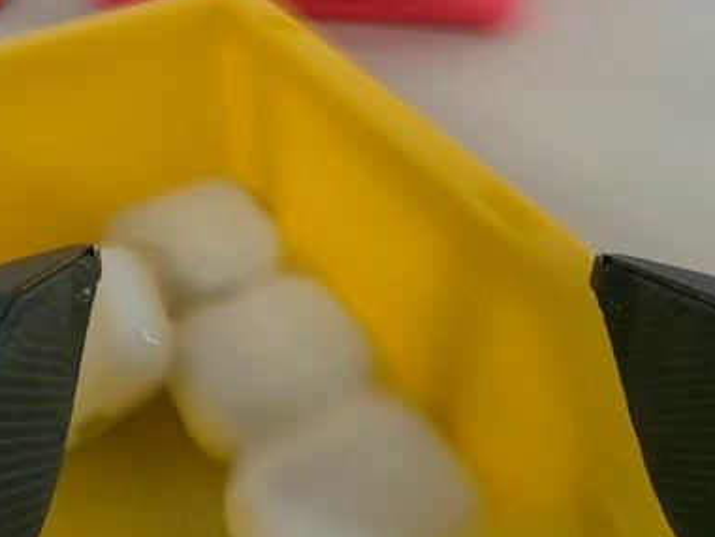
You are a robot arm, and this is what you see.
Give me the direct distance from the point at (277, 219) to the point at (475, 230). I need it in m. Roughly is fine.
around 0.10 meters
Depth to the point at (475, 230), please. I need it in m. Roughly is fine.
around 0.15 meters
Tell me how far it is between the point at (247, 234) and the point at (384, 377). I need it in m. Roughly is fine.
around 0.06 meters
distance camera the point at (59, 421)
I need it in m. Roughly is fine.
around 0.08 meters
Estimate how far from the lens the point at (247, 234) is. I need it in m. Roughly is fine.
around 0.21 meters
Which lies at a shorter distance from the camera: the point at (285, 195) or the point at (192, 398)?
the point at (192, 398)
